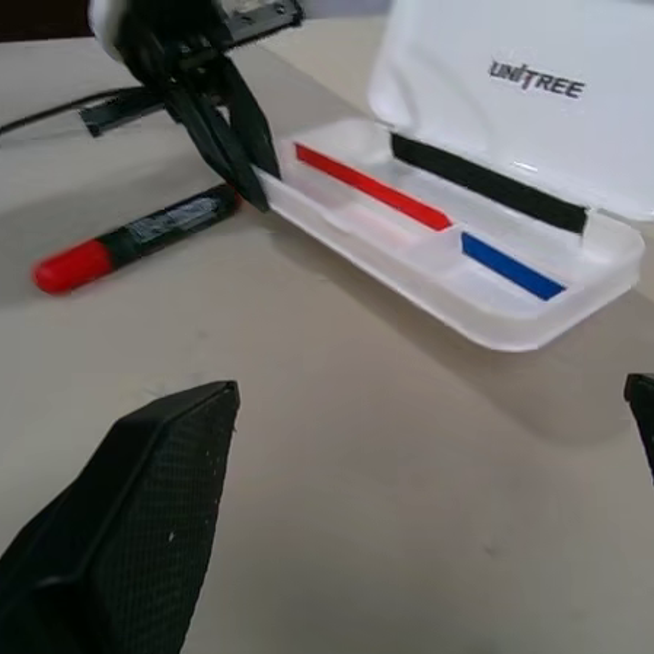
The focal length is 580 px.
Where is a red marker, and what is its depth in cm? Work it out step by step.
Pixel: (140, 239)
Endpoints: (130, 223), (145, 256)
Size in pixels = sqrt((145 - 130)^2 + (256 - 223)^2) = 36 px
Physical size ≈ 1.9 cm
Depth = focal length * physical size / size in pixels = 580 * 1.9 / 36 = 30.6 cm
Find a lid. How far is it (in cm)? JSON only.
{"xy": [603, 102], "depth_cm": 25.6}
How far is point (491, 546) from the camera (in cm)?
17.2
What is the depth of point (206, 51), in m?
0.270
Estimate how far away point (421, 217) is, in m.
0.298
